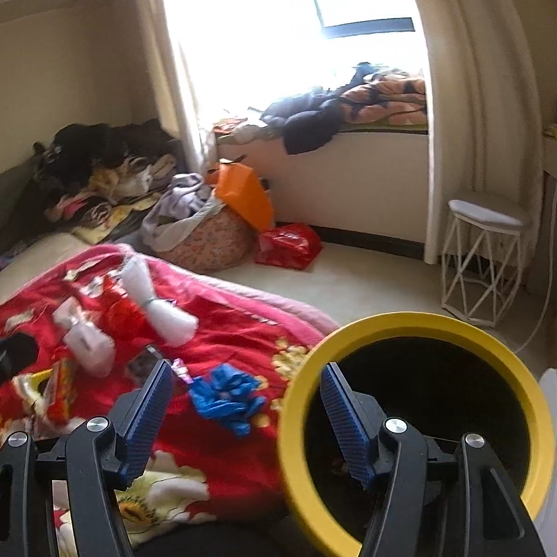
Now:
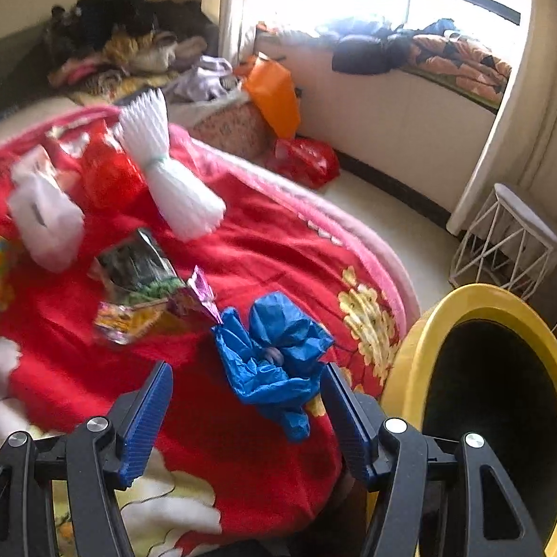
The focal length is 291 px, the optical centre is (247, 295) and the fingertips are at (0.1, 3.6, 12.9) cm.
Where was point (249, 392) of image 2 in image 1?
[205, 410]
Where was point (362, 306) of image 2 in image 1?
[291, 359]
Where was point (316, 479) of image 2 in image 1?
[268, 463]
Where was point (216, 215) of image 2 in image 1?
[192, 327]
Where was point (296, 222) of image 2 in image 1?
[244, 318]
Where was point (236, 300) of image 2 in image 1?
[208, 374]
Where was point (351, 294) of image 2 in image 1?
[282, 354]
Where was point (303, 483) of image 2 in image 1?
[260, 466]
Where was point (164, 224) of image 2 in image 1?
[162, 339]
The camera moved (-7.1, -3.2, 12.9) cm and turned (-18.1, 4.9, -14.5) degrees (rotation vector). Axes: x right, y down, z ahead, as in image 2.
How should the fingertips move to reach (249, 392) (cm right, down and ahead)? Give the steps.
In image 1: (205, 410)
Lens distortion: too large to triangulate
Depth ≈ 12.4 cm
Right of the camera ≈ 0.1 cm
Down from the camera ≈ 4.3 cm
From the fingertips = (right, down, depth) − fingertips = (0.1, 4.3, 12.4) − (0.1, 3.6, 12.9) = (0.0, 0.7, -0.5) cm
If I closed now, would that point be between the fingertips? yes
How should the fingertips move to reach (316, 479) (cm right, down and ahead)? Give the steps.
In image 1: (268, 463)
Lens distortion: large, but it has little effect on this depth
Corrected for the turn = (268, 463) rotated by (18.1, -4.9, 14.5) degrees = (215, 354)
Disparity in y = 354 − 479 = -125 px
Pixels from centre = 354 − 295 = 59 px
Depth = (focal length × move down − pixels from centre × move ahead) / disparity = (291 × (-3.2) − 59 × 12.9) / (-125) = (-931.2 − 761.1) / (-125) = -1692.3 / (-125) = 13.5 cm
Right of the camera ≈ 3.8 cm
Down from the camera ≈ 10.3 cm
From the fingertips = (right, down, depth) − fingertips = (3.8, 10.3, 13.5) − (0.1, 3.6, 12.9) = (3.7, 6.7, 0.6) cm
If I closed now, would that point be between the fingertips? no
